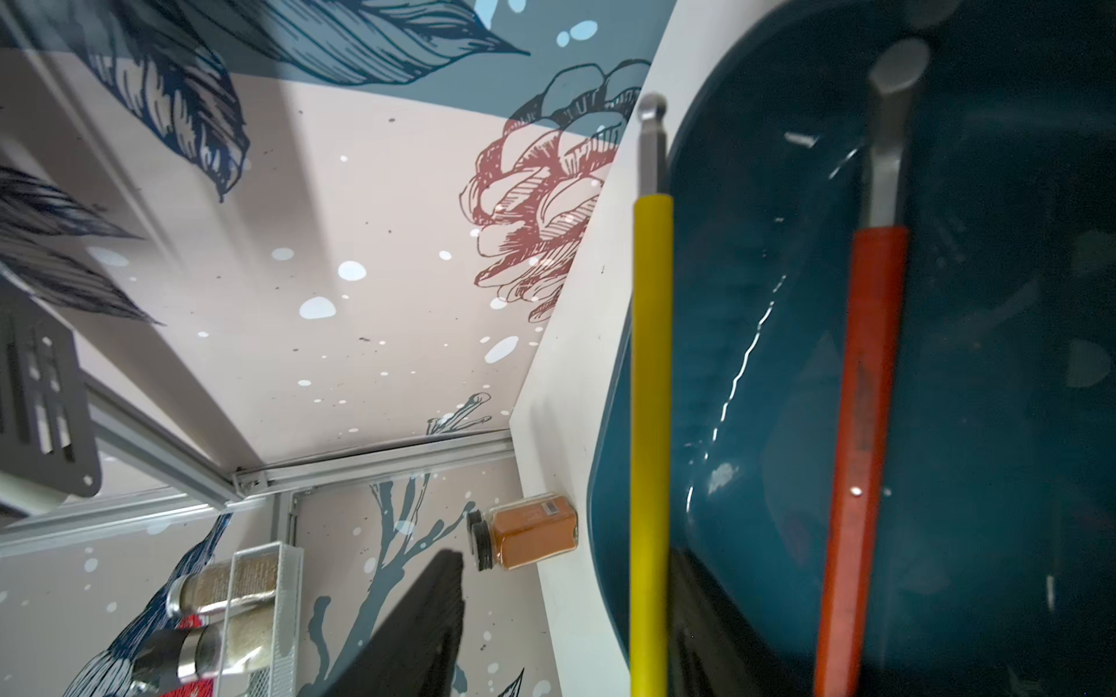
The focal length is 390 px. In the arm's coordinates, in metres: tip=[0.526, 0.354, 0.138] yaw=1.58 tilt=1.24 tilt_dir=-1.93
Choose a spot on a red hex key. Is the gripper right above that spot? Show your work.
Red hex key: at (864, 423)
Going straight down, the gripper lands at: (865, 493)
Offset right in the image ≈ -0.001 m
Offset up in the image ≈ 0.022 m
Image right, in the arm's axes = (cos(yaw), sin(yaw)) = (cos(1.58), sin(1.58)) = (-0.009, 1.000)
Image up, in the arm's axes = (-sin(yaw), cos(yaw)) = (-1.000, -0.009)
Move = offset right · image right + offset up · image up = -0.001 · (-0.009, 1.000) + 0.022 · (-1.000, -0.009) = (-0.022, -0.001) m
Target = tip + move = (0.526, 0.354) + (-0.022, -0.001) = (0.504, 0.353) m
Length of the move = √((-0.022)² + (-0.001)²) = 0.022 m
Lined up (within 0.02 m)? 0.022 ≥ 0.02, so no
